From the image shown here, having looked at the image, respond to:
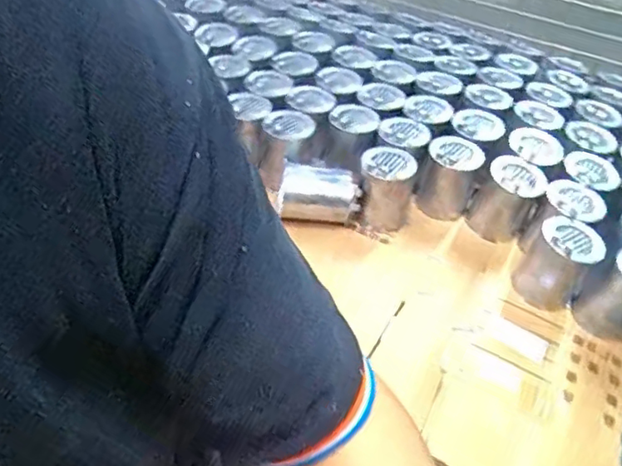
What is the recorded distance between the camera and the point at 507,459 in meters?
0.69

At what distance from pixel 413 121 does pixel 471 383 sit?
1.503ft

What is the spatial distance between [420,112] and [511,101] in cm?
17.8

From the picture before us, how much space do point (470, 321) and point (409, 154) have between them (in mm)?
283

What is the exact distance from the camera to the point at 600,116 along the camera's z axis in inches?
40.89

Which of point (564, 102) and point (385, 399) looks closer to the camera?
point (385, 399)

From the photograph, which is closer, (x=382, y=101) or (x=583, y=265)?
(x=583, y=265)

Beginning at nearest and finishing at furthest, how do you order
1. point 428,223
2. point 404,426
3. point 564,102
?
point 404,426, point 428,223, point 564,102

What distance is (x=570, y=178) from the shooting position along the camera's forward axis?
0.91m

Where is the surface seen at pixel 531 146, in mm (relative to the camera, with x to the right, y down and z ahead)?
(370, -144, 954)

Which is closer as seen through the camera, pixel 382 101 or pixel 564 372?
pixel 564 372

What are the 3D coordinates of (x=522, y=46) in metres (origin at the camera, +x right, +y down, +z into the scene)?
(0.471, -0.415, 1.264)

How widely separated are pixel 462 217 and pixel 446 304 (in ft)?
0.65

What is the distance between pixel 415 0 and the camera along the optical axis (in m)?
1.34

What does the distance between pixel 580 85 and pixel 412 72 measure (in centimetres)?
33.8

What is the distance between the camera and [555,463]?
27.13 inches

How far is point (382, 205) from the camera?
0.91 m

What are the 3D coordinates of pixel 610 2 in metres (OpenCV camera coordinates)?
(0.629, -0.482, 1.192)

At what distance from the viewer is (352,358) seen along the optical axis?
1.063 feet

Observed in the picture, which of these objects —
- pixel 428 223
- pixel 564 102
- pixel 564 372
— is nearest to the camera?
pixel 564 372

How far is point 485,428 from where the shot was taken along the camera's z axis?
2.336 ft

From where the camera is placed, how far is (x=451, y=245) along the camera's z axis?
923 millimetres

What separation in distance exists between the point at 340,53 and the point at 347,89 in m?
0.14
